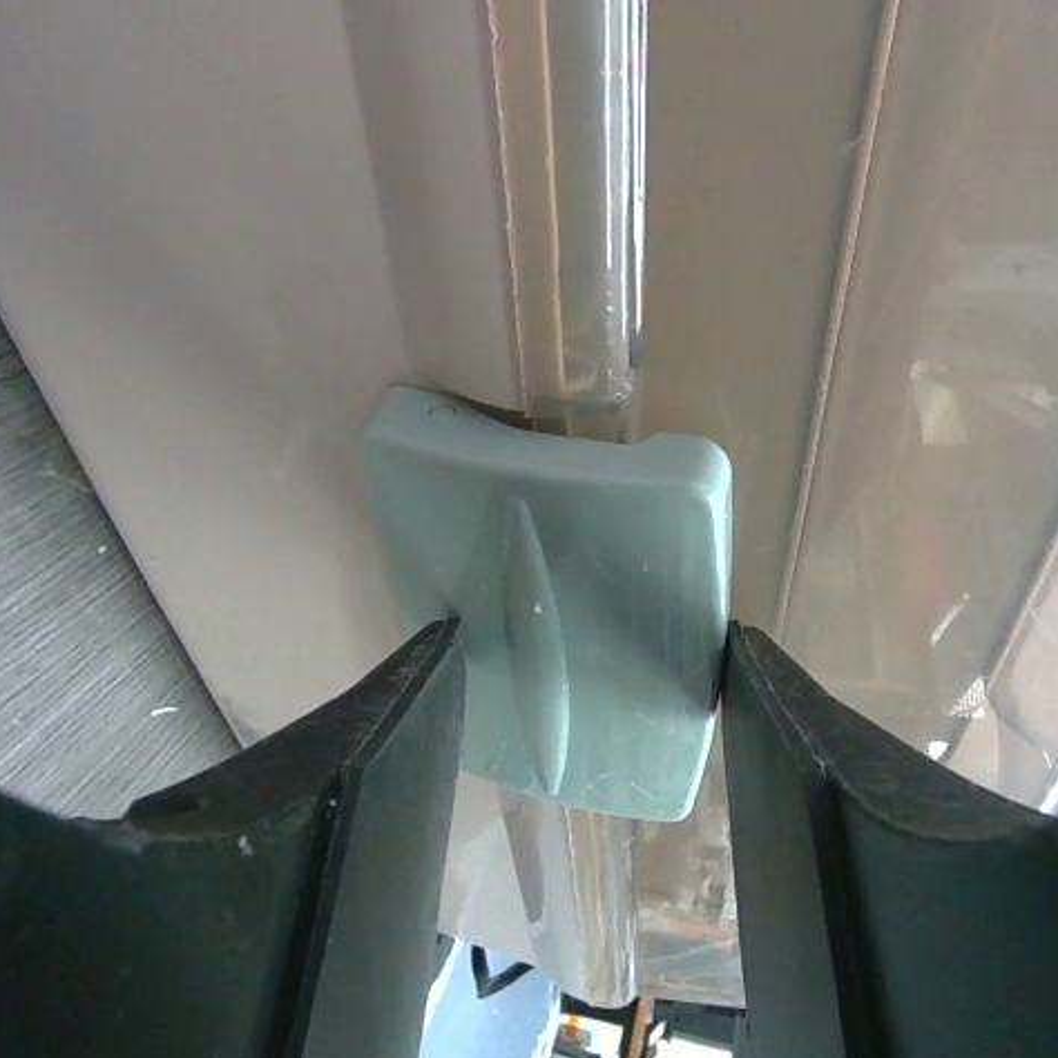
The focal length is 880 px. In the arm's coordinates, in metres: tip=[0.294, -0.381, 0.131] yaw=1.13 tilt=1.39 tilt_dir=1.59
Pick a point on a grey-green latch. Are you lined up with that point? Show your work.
Grey-green latch: pixel (579, 552)
Spot straight below the gripper: (8, 570)
Gap right in the picture ≈ -0.017 m, after correcting for the viewing angle (in raw pixels, the point is right of the landing spot)
Gap up in the picture ≈ 0.025 m
Picture right, in the arm's axes = (cos(yaw), sin(yaw)) = (cos(1.13), sin(1.13)) = (0.427, 0.904)
Picture up, in the arm's axes = (-sin(yaw), cos(yaw)) = (-0.904, 0.427)
Move = gap right * picture right + gap up * picture up = -0.017 * (0.427, 0.904) + 0.025 * (-0.904, 0.427) = (-0.030, -0.005) m
New position = tip + move = (0.294, -0.381) + (-0.030, -0.005) = (0.264, -0.386) m
Length of the move = sqrt((-0.030)^2 + (-0.005)^2) = 0.030 m
Lined up (within 0.02 m)? 0.030 >= 0.02, so no
